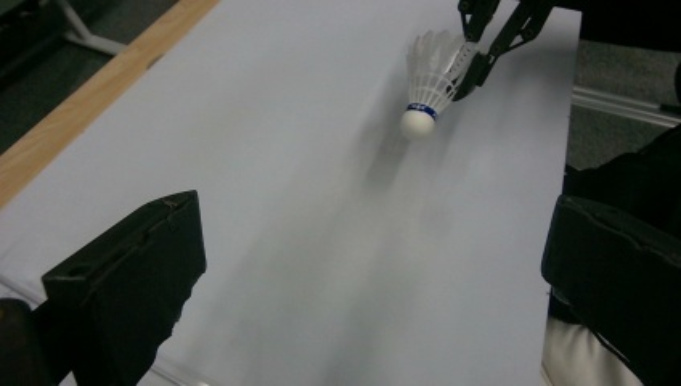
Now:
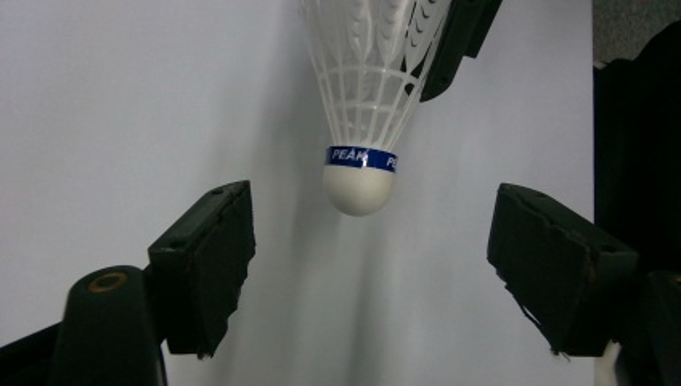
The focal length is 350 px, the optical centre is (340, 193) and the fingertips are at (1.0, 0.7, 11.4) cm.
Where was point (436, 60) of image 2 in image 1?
[463, 81]
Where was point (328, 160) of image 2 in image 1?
[407, 109]
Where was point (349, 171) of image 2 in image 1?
[415, 112]
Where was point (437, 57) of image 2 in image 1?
[464, 80]
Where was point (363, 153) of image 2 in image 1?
[423, 107]
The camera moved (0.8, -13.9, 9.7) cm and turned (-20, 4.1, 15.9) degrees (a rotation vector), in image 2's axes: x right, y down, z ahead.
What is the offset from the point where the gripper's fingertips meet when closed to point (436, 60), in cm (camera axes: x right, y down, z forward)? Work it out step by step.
Match in image 1: (463, 81)
Lens distortion: small
Without the rotation = (463, 81) rotated by (20, -4.1, -15.9) degrees = (398, -107)
Shift in y = -107 − 60 = -167 px
Pixels from centre = -107 − 193 = -300 px
Depth = (focal length × move down − pixels from centre × move ahead) / shift = (350 × (-13.9) − (-300) × 9.7) / (-167) = (-4865 − (-2910)) / (-167) = -1955 / (-167) = 11.7 cm
Right of the camera = (x − centre x) × depth / focal length = (436 − 340) × 11.7 / 350 = 3.2 cm
Down from the camera = (y − centre y) × depth / focal length = (60 − 193) × 11.7 / 350 = -4.4 cm
From the fingertips = (right, down, depth) − fingertips = (3.2, -4.4, 11.7) − (1.0, 0.7, 11.4) = (2.2, -5.1, 0.3) cm
Is that point where the fingertips would close? no
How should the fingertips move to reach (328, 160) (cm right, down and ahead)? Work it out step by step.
Match in image 1: (407, 109)
Lens distortion: small
Without the rotation = (407, 109) rotated by (20, -4.1, -15.9) degrees = (342, -51)
Shift in y = -51 − 160 = -211 px
Pixels from centre = -51 − 193 = -244 px
Depth = (focal length × move down − pixels from centre × move ahead) / shift = (350 × (-13.9) − (-244) × 9.7) / (-211) = (-4865 − (-2366.8)) / (-211) = -2498.2 / (-211) = 11.8 cm
Right of the camera = (x − centre x) × depth / focal length = (328 − 340) × 11.8 / 350 = -0.4 cm
Down from the camera = (y − centre y) × depth / focal length = (160 − 193) × 11.8 / 350 = -1.1 cm
From the fingertips = (right, down, depth) − fingertips = (-0.4, -1.1, 11.8) − (1.0, 0.7, 11.4) = (-1.4, -1.8, 0.4) cm
Is that point where the fingertips would close? maybe
